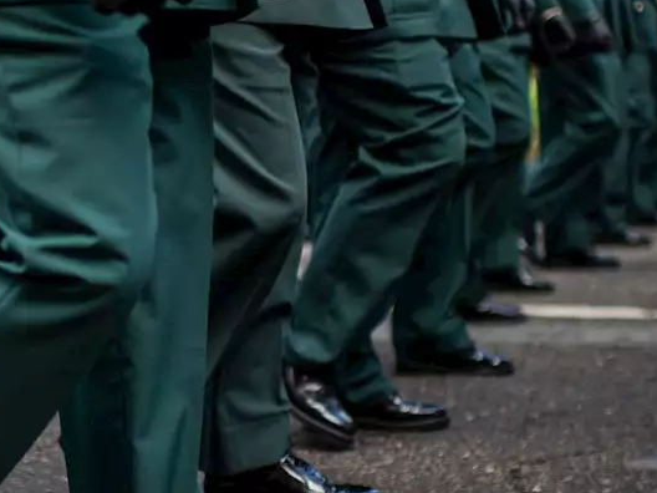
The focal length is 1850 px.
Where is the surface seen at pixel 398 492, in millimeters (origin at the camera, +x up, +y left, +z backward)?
(-503, -143, -3814)

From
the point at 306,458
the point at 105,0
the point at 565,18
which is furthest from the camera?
the point at 565,18

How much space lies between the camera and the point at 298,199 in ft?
10.1

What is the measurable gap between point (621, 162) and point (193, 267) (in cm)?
815

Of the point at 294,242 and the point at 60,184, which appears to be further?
the point at 294,242

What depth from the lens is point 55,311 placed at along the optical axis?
2.18 m

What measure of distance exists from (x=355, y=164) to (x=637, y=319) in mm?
2776

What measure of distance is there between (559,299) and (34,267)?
18.8 feet

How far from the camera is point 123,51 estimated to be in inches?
87.9

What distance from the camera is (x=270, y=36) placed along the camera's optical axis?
310 cm

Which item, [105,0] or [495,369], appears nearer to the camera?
[105,0]

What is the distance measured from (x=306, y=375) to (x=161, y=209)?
201cm

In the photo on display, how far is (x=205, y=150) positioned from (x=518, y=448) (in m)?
2.03

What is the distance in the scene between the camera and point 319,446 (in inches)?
170

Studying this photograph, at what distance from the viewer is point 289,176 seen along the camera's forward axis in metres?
3.08

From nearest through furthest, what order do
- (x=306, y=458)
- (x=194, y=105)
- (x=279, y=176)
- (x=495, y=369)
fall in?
1. (x=194, y=105)
2. (x=279, y=176)
3. (x=306, y=458)
4. (x=495, y=369)

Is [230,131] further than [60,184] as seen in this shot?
Yes

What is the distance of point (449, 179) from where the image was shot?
440 cm

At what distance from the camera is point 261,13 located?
3050 millimetres

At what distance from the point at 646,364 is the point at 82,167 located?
12.4 ft

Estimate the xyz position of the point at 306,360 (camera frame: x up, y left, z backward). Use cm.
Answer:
(-27, 5, -438)

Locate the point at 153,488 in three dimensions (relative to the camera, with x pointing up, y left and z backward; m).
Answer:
(-0.31, 0.23, -2.39)

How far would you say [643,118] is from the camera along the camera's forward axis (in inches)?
430
